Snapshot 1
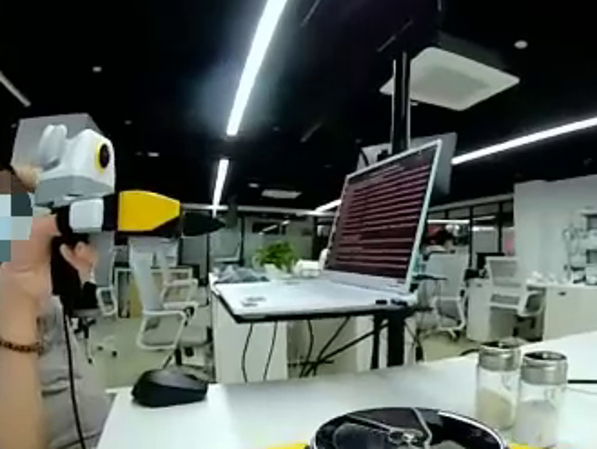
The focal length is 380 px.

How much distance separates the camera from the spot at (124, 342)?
~3.63 m
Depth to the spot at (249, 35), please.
~2.91 m
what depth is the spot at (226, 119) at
~4.54 m
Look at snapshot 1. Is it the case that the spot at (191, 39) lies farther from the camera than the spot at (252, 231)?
no
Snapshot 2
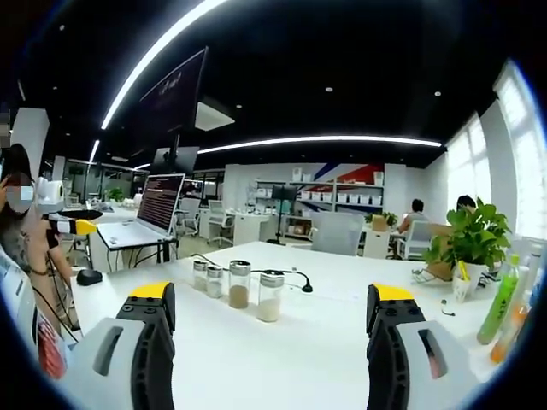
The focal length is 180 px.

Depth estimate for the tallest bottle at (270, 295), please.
~0.36 m
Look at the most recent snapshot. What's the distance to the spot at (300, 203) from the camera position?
~5.34 m
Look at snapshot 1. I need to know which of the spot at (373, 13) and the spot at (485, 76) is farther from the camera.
the spot at (485, 76)
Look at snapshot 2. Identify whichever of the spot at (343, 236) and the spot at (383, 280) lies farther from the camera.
the spot at (343, 236)
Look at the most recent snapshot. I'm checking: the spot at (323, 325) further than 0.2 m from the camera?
yes
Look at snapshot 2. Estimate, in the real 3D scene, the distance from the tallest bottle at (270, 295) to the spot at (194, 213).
~2.58 m
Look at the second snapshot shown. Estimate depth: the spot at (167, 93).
~0.55 m
